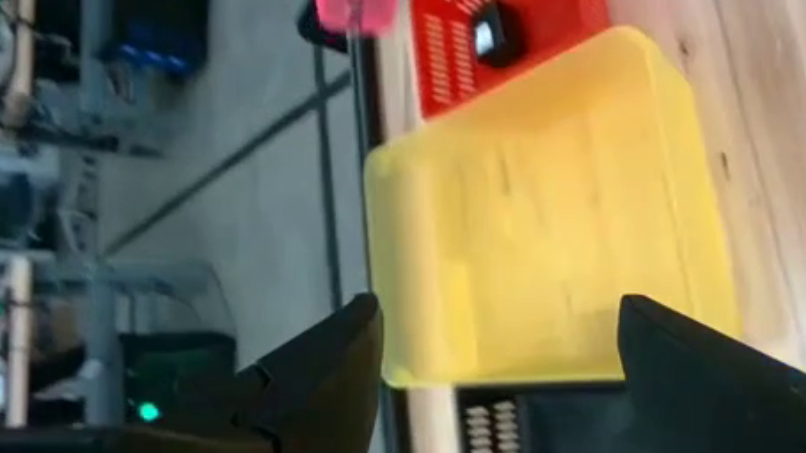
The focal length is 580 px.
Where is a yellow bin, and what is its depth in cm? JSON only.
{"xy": [542, 201], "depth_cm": 42.2}
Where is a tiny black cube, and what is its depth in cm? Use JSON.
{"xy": [497, 38], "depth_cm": 42.2}
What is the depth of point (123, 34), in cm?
291.6
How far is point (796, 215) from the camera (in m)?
0.30
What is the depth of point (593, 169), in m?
0.39
